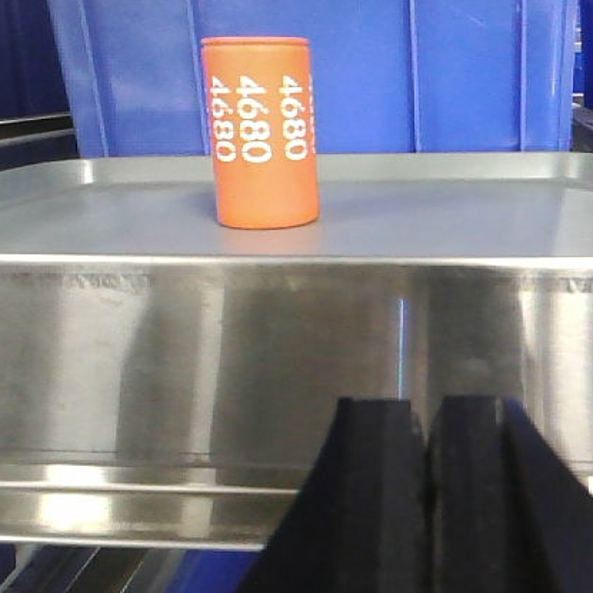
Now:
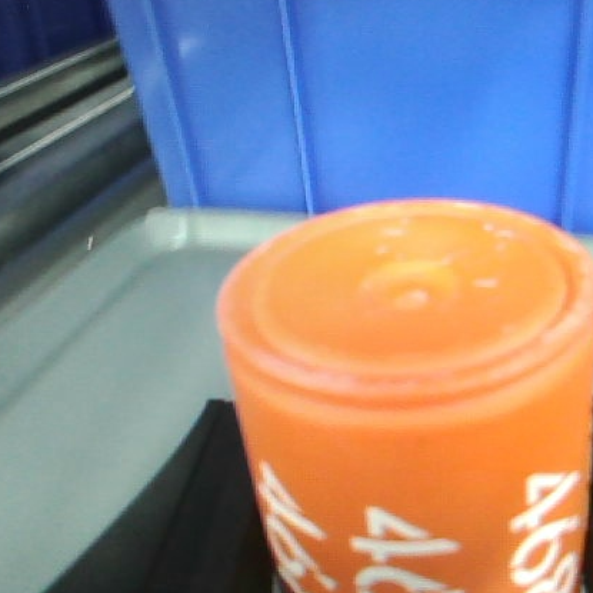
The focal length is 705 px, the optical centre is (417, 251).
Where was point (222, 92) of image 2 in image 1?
[133, 53]
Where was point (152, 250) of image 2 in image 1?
[64, 180]
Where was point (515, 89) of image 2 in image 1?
[367, 36]
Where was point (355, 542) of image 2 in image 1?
moved
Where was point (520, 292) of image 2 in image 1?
out of view
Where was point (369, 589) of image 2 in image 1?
moved
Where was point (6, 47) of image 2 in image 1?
out of view
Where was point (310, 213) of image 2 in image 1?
[206, 153]
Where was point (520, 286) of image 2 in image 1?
out of view
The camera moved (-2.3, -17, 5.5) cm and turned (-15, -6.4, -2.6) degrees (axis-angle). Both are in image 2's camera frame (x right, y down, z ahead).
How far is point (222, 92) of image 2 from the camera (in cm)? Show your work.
Match in image 1: (133, 53)
Lens distortion: small
With the camera's turn undone = (133, 53) rotated by (15, 6.4, 2.6) degrees = (208, -167)
Parallax in y = -167 - 92 = -259 px
Pixels from centre = -167 - 251 = -418 px
Depth = (focal length · move down - pixels from centre · move ahead) / parallax = (705 · (-17) - (-418) · 5.5) / (-259) = (-11985 - (-2299)) / (-259) = -9686 / (-259) = 37.4 cm
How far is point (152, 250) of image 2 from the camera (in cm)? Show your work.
Match in image 1: (64, 180)
Lens distortion: small
With the camera's turn undone = (64, 180) rotated by (15, 6.4, 2.6) degrees = (147, -23)
Parallax in y = -23 - 250 = -273 px
Pixels from centre = -23 - 251 = -274 px
Depth = (focal length · move down - pixels from centre · move ahead) / parallax = (705 · (-17) - (-274) · 5.5) / (-273) = (-11985 - (-1507)) / (-273) = -10478 / (-273) = 38.4 cm
